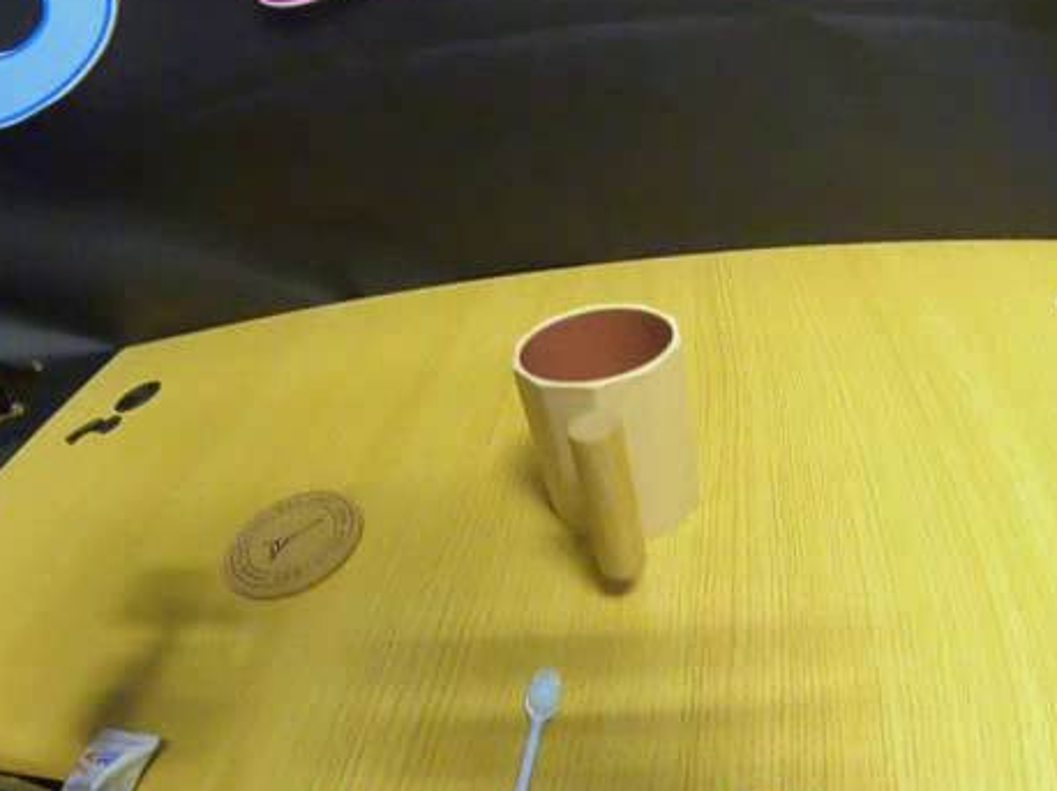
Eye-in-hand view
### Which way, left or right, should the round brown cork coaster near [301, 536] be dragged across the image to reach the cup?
right

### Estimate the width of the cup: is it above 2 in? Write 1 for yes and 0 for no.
1

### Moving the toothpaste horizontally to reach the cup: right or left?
right

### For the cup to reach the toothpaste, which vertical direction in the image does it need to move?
down

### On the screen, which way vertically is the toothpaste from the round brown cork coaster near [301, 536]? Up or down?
down

